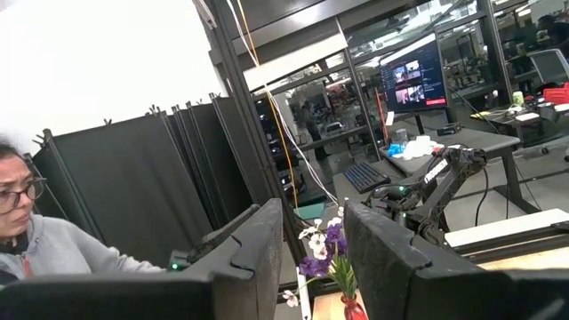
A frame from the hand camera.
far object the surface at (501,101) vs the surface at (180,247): The surface at (501,101).
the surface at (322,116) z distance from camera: 12 ft.
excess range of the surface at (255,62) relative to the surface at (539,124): 5 ft.
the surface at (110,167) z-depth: 7 ft.
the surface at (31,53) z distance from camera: 7 ft.
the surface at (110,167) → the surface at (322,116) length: 8 ft.
